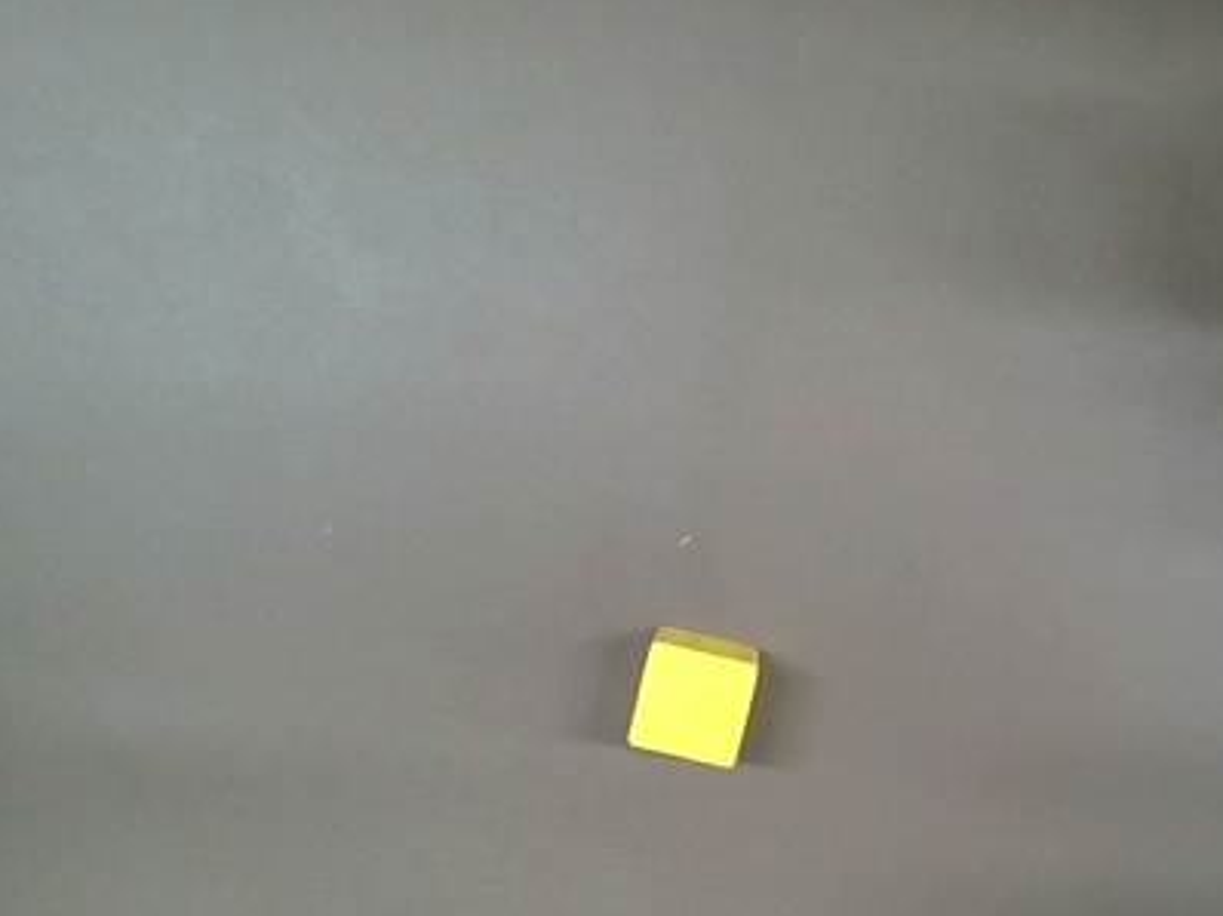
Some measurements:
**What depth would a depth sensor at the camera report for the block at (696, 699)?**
535 mm

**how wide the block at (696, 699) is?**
54 mm

